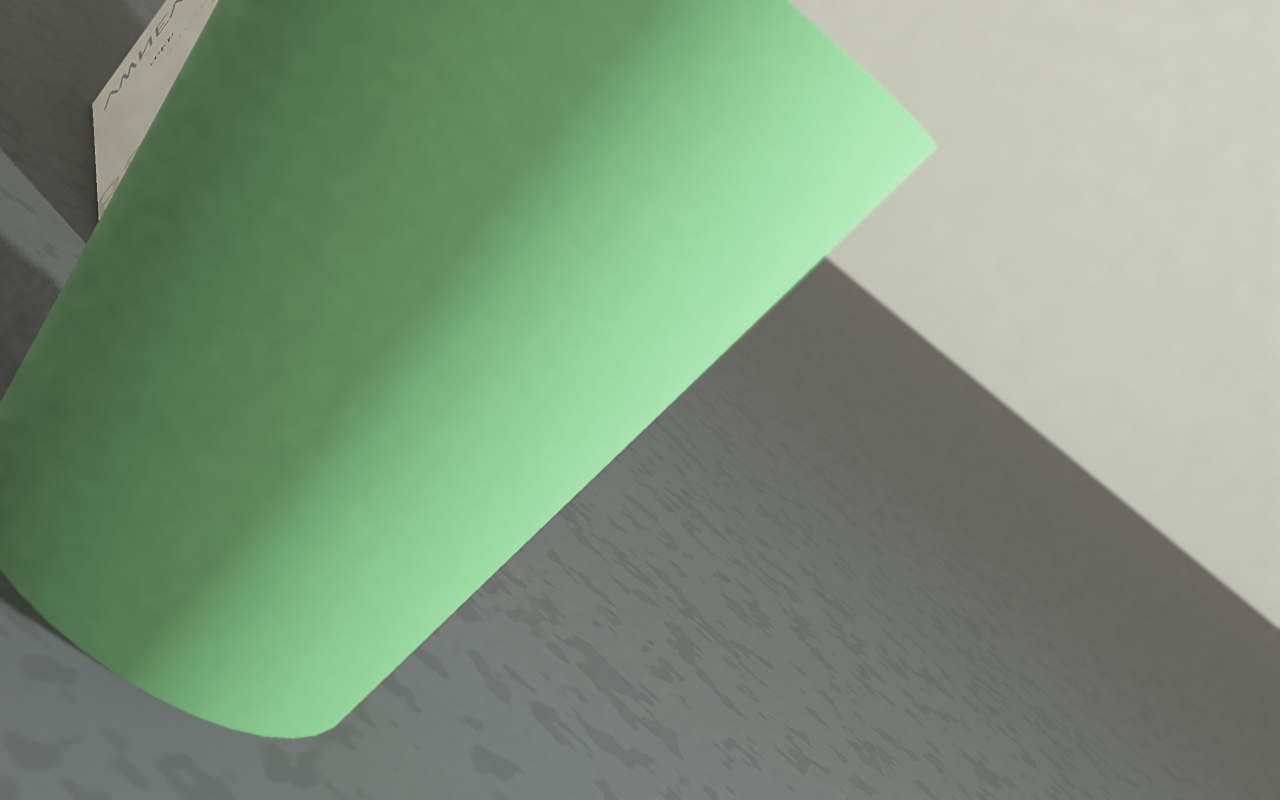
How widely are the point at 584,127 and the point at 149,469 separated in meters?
0.06

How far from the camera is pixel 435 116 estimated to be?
0.524 ft

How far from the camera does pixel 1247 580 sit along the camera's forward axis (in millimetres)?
2781

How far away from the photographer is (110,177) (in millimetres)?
317

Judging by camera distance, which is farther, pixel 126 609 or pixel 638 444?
pixel 638 444

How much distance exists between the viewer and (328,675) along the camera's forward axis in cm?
18.9

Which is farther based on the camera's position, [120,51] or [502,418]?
[120,51]

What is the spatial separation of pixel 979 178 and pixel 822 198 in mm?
2760

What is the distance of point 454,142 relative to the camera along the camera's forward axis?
0.525 feet

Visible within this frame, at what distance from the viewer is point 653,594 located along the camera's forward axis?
1.155 ft

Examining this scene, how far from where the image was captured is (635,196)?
0.535 feet

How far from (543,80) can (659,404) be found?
0.150 ft

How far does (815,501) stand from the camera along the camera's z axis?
0.60 metres

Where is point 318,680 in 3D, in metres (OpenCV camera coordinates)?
(-0.037, 0.032, 0.189)

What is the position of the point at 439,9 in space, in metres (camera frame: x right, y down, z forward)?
(-0.019, -0.037, 0.158)

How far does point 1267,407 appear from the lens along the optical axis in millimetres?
2764

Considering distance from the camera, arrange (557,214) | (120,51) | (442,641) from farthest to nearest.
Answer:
1. (120,51)
2. (442,641)
3. (557,214)

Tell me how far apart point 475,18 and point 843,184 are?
0.04m

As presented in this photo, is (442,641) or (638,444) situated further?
(638,444)

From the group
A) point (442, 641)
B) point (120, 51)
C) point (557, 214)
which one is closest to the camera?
point (557, 214)

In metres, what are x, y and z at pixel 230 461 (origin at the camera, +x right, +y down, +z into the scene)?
(-0.043, 0.006, 0.172)

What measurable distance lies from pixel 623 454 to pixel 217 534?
0.904 ft

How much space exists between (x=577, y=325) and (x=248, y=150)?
38mm
